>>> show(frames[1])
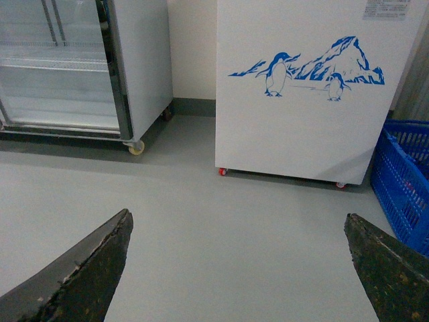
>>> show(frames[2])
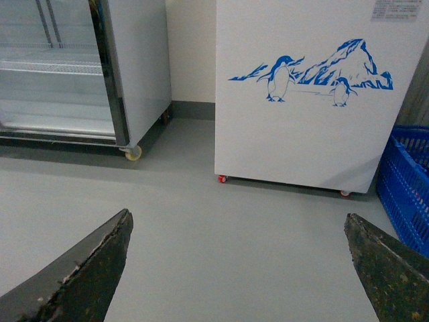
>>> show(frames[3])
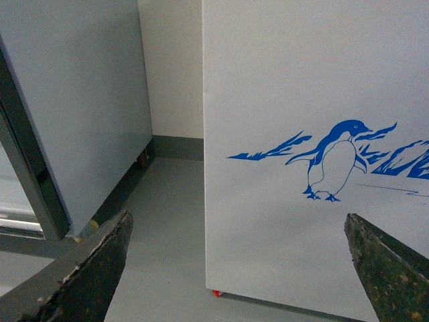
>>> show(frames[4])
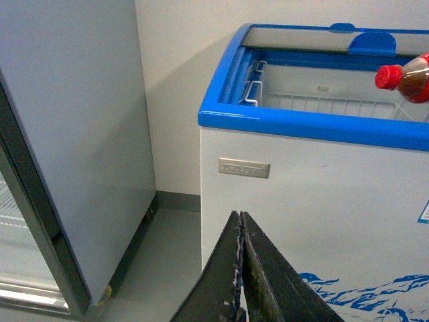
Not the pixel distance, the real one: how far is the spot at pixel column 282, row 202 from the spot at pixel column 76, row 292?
As the crow flies, the spot at pixel column 282, row 202 to the spot at pixel column 76, row 292 is 609 mm.
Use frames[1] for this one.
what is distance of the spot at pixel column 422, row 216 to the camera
From where the picture was taken, the spot at pixel column 422, row 216 is about 632 mm away.
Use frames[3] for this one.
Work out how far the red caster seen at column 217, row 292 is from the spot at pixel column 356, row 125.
The vector from the red caster seen at column 217, row 292 to the spot at pixel column 356, row 125 has a length of 473 mm.
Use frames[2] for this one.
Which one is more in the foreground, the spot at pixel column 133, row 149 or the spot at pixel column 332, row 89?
The spot at pixel column 133, row 149 and the spot at pixel column 332, row 89 differ in depth, and the closer of them is the spot at pixel column 332, row 89.
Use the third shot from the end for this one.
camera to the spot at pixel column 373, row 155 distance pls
Along the camera's viewing axis, the spot at pixel column 373, row 155 is 767 mm out.
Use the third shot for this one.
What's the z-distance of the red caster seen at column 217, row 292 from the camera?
Looking through the camera, the red caster seen at column 217, row 292 is about 611 mm away.
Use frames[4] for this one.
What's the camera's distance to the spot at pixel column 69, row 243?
The picture puts the spot at pixel column 69, row 243 at a depth of 624 mm.
